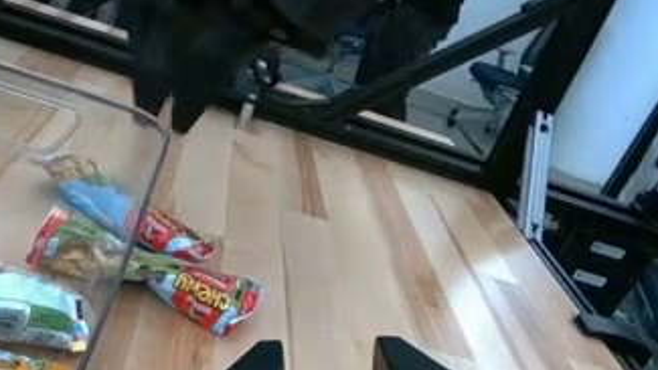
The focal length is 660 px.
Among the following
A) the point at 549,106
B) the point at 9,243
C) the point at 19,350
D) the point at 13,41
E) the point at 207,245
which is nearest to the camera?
the point at 19,350

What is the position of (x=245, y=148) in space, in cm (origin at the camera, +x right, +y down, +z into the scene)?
(-8.5, -3.5, 66.4)

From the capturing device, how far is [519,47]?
85.3 cm

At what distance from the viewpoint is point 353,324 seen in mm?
435

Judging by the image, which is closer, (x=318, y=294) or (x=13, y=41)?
(x=318, y=294)

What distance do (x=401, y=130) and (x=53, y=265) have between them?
0.561 meters

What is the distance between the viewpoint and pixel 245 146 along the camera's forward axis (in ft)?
2.198

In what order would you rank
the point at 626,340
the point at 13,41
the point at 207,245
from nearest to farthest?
the point at 207,245 < the point at 626,340 < the point at 13,41

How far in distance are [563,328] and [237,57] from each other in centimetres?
34.5

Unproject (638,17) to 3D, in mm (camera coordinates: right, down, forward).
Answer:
(1490, -800, 3401)

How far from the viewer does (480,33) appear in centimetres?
77.9

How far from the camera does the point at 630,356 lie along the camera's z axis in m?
0.540

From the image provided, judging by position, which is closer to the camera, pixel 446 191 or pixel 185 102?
pixel 185 102

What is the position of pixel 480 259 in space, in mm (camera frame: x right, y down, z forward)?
(140, 71, 620)

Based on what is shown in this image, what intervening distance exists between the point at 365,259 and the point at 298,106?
295mm

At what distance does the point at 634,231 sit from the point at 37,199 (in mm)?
726

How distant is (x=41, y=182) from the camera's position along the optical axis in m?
0.452

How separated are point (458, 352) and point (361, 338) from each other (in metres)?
0.075

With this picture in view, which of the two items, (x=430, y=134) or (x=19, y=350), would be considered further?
(x=430, y=134)

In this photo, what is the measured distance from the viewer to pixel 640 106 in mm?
3374

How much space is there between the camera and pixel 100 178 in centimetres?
45.0

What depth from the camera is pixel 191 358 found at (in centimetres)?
34.3

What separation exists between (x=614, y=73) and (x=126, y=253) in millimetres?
3502
